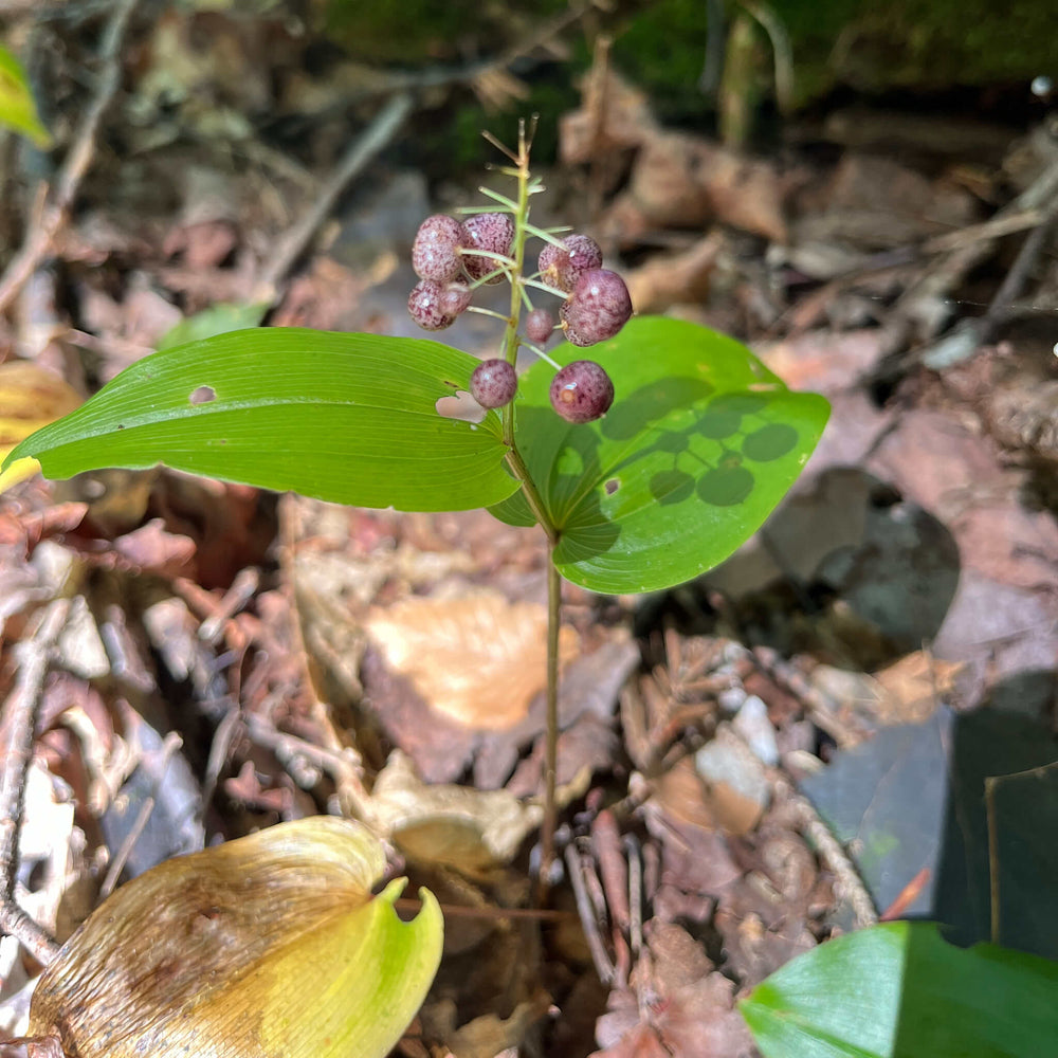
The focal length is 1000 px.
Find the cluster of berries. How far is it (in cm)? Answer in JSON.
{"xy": [558, 272], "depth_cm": 13.7}
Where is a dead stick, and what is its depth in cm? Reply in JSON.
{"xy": [333, 194], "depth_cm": 32.9}
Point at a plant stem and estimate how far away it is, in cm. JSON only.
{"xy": [552, 725], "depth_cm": 17.2}
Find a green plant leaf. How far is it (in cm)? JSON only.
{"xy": [662, 456], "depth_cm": 16.9}
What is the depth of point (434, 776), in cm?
20.3
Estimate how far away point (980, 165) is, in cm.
28.3
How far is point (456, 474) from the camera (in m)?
0.144
